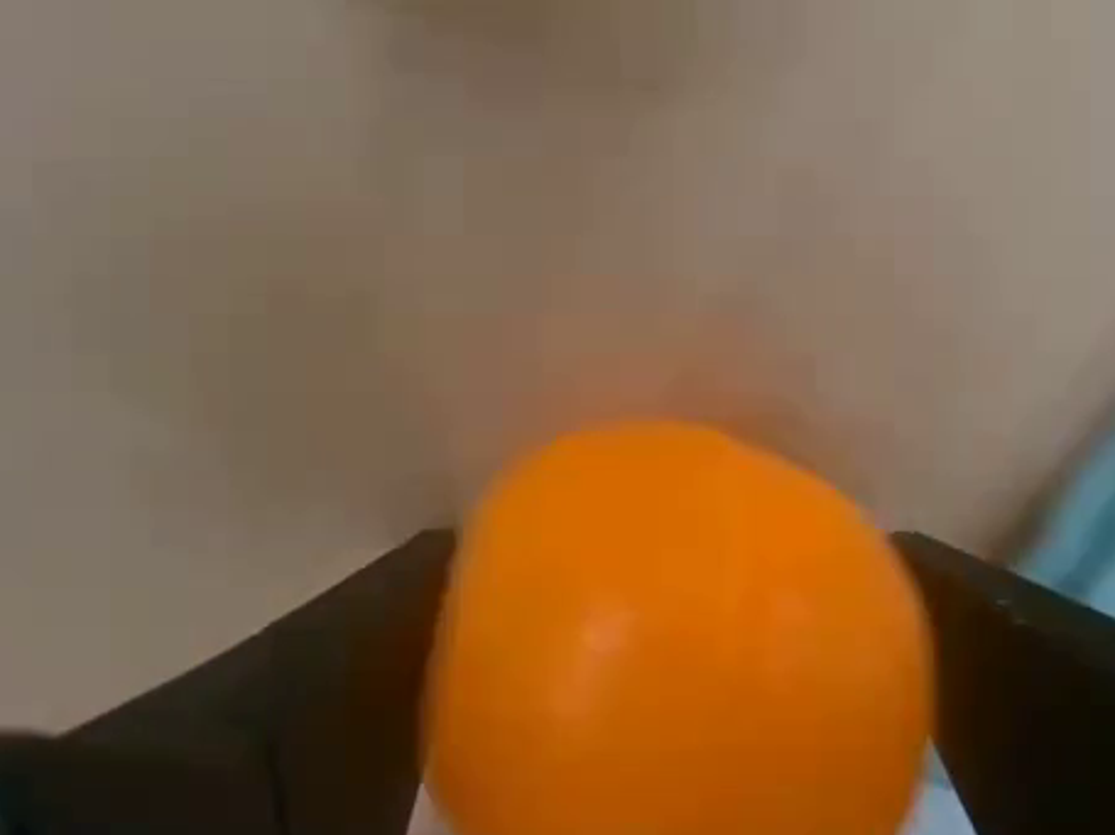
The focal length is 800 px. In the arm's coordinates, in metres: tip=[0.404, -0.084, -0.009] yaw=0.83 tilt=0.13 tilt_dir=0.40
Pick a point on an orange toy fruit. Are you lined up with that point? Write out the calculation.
Orange toy fruit: pixel (675, 735)
Where the gripper would land: (654, 570)
Error right in the image ≈ -0.005 m (measured parallel to the ground, though from here the point appears right of the landing spot)
Error up in the image ≈ 0.004 m
Image right, in the arm's axes = (cos(yaw), sin(yaw)) = (cos(0.83), sin(0.83)) = (0.675, 0.738)
Image up, in the arm's axes = (-sin(yaw), cos(yaw)) = (-0.738, 0.675)
Move = error right * image right + error up * image up = -0.005 * (0.675, 0.738) + 0.004 * (-0.738, 0.675) = (-0.006, -0.001) m
Goal = tip + move = (0.404, -0.084) + (-0.006, -0.001) = (0.398, -0.085) m
Length of the move = sqrt((-0.006)^2 + (-0.001)^2) = 0.006 m
Lined up (within 0.02 m)? 0.006 < 0.02, so yes
